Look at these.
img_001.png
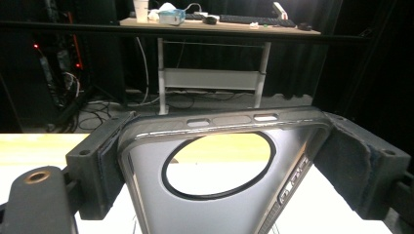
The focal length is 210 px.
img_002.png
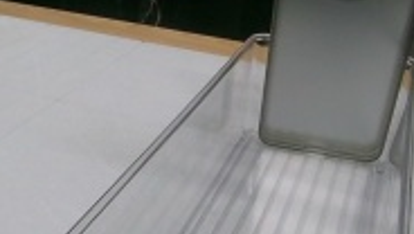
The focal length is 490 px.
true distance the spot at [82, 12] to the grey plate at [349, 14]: 1526mm
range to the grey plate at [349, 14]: 297mm
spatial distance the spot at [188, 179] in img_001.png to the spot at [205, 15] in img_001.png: 1363mm
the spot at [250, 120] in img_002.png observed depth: 369mm
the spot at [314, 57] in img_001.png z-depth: 1994mm
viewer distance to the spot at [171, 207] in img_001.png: 93mm
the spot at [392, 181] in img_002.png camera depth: 318mm
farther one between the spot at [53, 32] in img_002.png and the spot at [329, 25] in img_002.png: the spot at [53, 32] in img_002.png
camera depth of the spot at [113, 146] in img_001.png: 76mm
